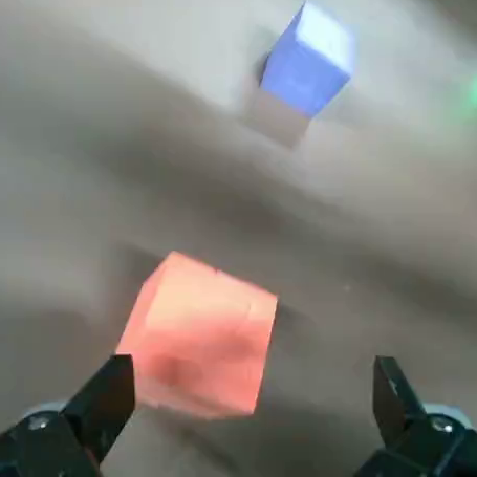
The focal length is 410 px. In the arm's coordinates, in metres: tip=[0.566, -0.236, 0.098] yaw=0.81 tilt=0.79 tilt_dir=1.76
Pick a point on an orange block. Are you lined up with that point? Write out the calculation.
Orange block: pixel (202, 329)
Spot straight below the gripper: (217, 376)
Error right in the picture ≈ -0.009 m
Error up in the picture ≈ 0.020 m
Picture right, in the arm's axes = (cos(yaw), sin(yaw)) = (cos(0.81), sin(0.81)) = (0.689, 0.724)
Picture up, in the arm's axes = (-sin(yaw), cos(yaw)) = (-0.724, 0.689)
Move = error right × picture right + error up × picture up = -0.009 × (0.689, 0.724) + 0.020 × (-0.724, 0.689) = (-0.021, 0.007) m
New position = tip + move = (0.566, -0.236) + (-0.021, 0.007) = (0.545, -0.229) m
Length of the move = √((-0.021)² + 0.007²) = 0.022 m
Lined up (within 0.02 m)? 0.022 ≥ 0.02, so no
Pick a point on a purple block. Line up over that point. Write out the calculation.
Purple block: pixel (308, 60)
Spot straight below the gripper: (217, 376)
Error right in the picture ≈ 0.061 m
Error up in the picture ≈ 0.252 m
Picture right, in the arm's axes = (cos(yaw), sin(yaw)) = (cos(0.81), sin(0.81)) = (0.689, 0.724)
Picture up, in the arm's axes = (-sin(yaw), cos(yaw)) = (-0.724, 0.689)
Move = error right × picture right + error up × picture up = 0.061 × (0.689, 0.724) + 0.252 × (-0.724, 0.689) = (-0.140, 0.218) m
New position = tip + move = (0.566, -0.236) + (-0.140, 0.218) = (0.426, -0.018) m
Length of the move = √((-0.140)² + 0.218²) = 0.259 m
Lined up before moving (within 0.02 m)? 0.259 ≥ 0.02, so no
